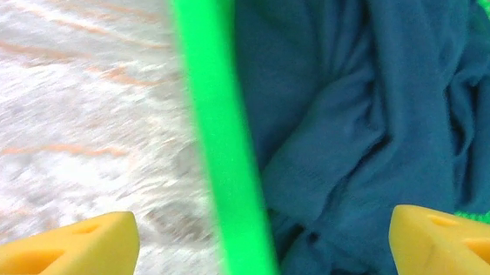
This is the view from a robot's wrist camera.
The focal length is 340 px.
| the green basket located at [201, 60] left/right of gripper | left |
| the dark navy-blue garment located at [372, 78] left/right of gripper | right |
| gripper line to the green basket located at [201, 60], vertical (wrist cam) | up: 3 centimeters |
| end effector advance needed to reach the green basket located at [201, 60] | 4 centimeters |
| the dark navy-blue garment located at [372, 78] offset from fingertips along pointing direction | 8 centimeters |
| in-hand camera vertical offset from the tool axis to the dark navy-blue garment located at [372, 78] | up: 1 centimeter |
